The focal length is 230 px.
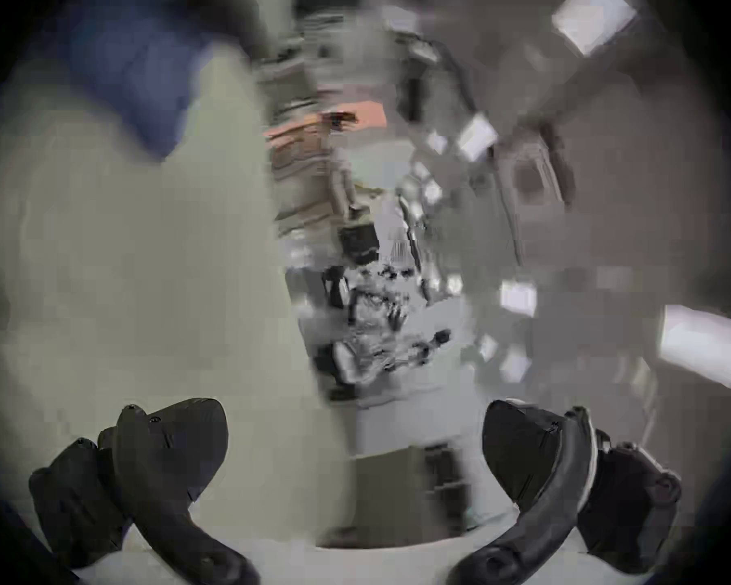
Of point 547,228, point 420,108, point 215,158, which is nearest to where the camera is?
point 215,158

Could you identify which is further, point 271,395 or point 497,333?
point 497,333

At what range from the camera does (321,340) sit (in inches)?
110.10

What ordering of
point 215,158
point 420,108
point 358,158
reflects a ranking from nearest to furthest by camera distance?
point 215,158 → point 420,108 → point 358,158

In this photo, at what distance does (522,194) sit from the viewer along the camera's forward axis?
2.59m

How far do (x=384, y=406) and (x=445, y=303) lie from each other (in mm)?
3580

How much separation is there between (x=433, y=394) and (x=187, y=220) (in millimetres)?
3336

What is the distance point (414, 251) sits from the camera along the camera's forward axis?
26.592 ft

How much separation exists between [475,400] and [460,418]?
35.6cm

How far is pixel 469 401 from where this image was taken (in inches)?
101.48

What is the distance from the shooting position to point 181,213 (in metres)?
0.39

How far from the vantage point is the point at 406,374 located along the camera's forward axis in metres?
3.72

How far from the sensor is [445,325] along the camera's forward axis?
5.77 metres

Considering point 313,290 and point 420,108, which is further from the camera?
point 420,108

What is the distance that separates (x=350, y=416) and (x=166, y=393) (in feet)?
9.40

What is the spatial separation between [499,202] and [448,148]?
2.99m

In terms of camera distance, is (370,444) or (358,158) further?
(358,158)

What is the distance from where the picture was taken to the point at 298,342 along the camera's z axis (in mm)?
943

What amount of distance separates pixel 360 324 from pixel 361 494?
4148 mm

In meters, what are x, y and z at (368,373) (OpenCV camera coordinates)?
(0.036, 0.915, 2.491)

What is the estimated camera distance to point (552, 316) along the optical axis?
4642mm

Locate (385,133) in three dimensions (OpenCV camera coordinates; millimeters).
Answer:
(660, -4823, 5923)

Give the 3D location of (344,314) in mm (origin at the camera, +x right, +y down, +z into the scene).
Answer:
(-436, 463, 4825)
